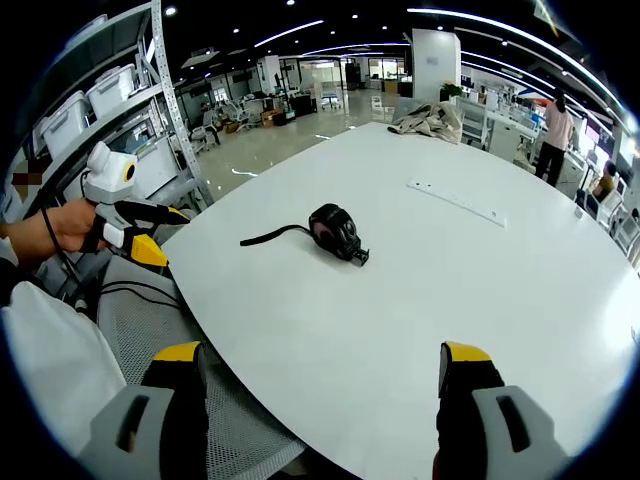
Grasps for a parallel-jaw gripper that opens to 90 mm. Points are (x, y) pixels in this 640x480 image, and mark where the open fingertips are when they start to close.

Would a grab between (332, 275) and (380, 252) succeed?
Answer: No

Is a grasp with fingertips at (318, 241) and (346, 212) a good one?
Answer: Yes

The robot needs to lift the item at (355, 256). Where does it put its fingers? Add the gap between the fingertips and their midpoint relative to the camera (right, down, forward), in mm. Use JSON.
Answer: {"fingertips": [[308, 235], [353, 216]], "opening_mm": 88, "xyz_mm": [14, -37, 362]}

